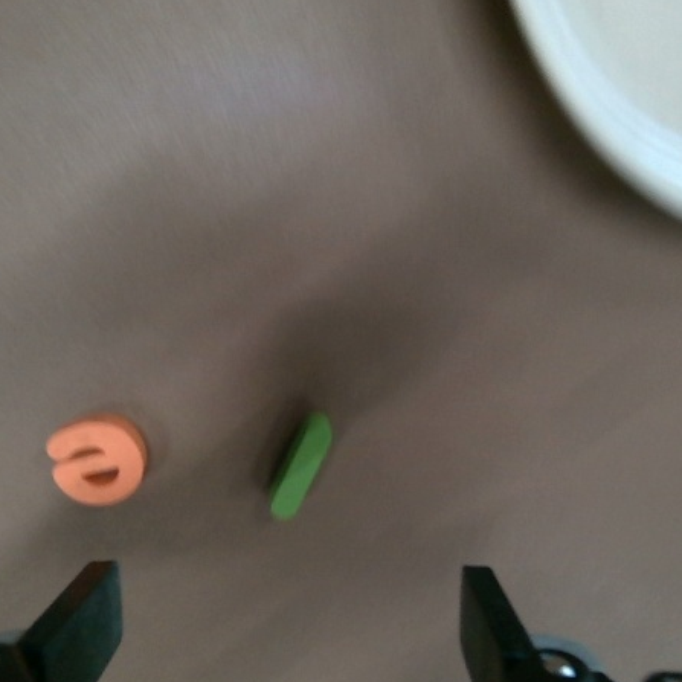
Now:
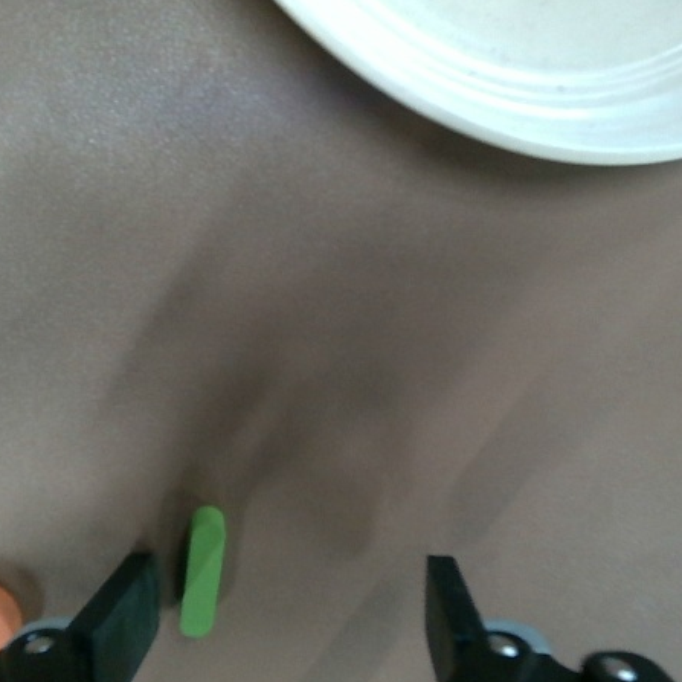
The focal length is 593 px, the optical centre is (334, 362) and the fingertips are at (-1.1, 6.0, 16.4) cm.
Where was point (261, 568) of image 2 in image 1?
[344, 480]
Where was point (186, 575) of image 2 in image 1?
[288, 469]
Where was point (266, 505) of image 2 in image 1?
[365, 431]
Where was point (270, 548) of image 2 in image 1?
[360, 469]
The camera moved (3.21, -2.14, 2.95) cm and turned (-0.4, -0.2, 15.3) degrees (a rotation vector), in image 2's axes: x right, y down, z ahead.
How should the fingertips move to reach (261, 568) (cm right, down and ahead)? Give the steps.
In image 1: (344, 480)
Lens distortion: small
Without the rotation = (344, 480) rotated by (0.4, 0.2, -15.3) degrees = (376, 469)
Disparity in x = 376 - 261 = 115 px
Pixels from centre = 376 - 334 = 42 px
Depth = (focal length * move right - pixels from centre * move ahead) / disparity = (593 * 3.21 - 42 * 2.95) / 115 = (1903.53 - 123.9) / 115 = 1779.63 / 115 = 15.5 cm
Right of the camera = (x - centre x) * depth / focal length = (261 - 334) * 15.5 / 593 = -1.9 cm
Down from the camera = (y - centre y) * depth / focal length = (568 - 362) * 15.5 / 593 = 5.4 cm
Offset = (right, down, depth) - fingertips = (-1.9, 5.4, 15.5) - (-1.1, 6.0, 16.4) = (-0.8, -0.6, -0.9) cm
Would the fingertips close on that exact spot? yes
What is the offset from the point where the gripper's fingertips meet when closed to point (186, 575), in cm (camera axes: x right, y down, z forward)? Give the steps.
In image 1: (288, 469)
Lens distortion: small
Without the rotation = (288, 469) rotated by (0.4, 0.2, -15.3) degrees = (319, 473)
Disparity in x = 319 - 186 = 133 px
Pixels from centre = 319 - 334 = -15 px
Depth = (focal length * move right - pixels from centre * move ahead) / disparity = (593 * 3.21 - (-15) * 2.95) / 133 = (1903.53 - (-44.25)) / 133 = 1947.78 / 133 = 14.6 cm
Right of the camera = (x - centre x) * depth / focal length = (186 - 334) * 14.6 / 593 = -3.6 cm
Down from the camera = (y - centre y) * depth / focal length = (575 - 362) * 14.6 / 593 = 5.2 cm
Offset = (right, down, depth) - fingertips = (-3.6, 5.2, 14.6) - (-1.1, 6.0, 16.4) = (-2.5, -0.8, -1.8) cm
Would the fingertips close on that exact spot? maybe
